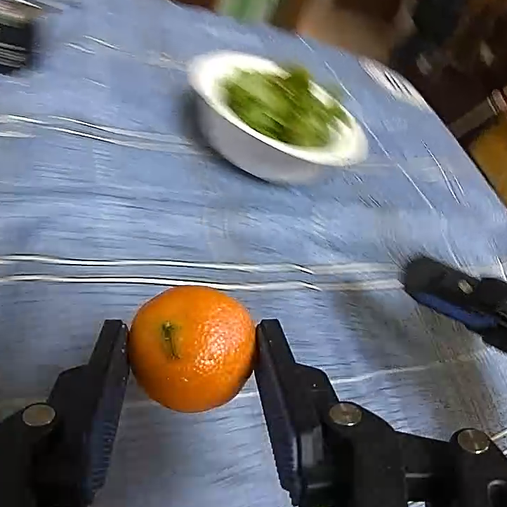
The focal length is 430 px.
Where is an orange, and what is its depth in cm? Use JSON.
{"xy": [192, 349], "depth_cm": 10.9}
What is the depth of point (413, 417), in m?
0.224
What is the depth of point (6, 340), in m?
0.194
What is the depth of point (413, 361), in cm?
25.5
